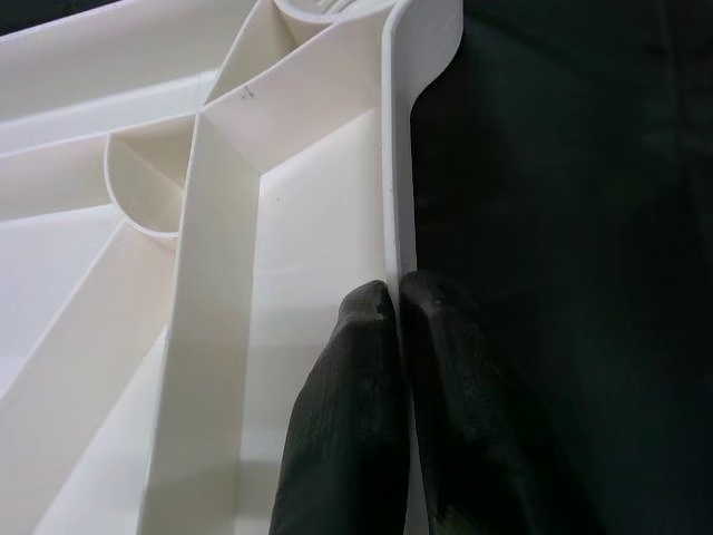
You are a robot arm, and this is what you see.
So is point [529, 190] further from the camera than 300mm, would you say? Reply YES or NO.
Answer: NO.
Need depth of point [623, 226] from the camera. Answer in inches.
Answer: Approx. 4.3in.
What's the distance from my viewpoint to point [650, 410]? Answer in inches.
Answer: Approx. 3.7in.
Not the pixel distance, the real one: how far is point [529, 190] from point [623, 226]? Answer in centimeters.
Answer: Approx. 2.4cm.
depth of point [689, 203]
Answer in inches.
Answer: Approx. 4.2in.
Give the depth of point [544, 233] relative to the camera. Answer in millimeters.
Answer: Approx. 113mm.
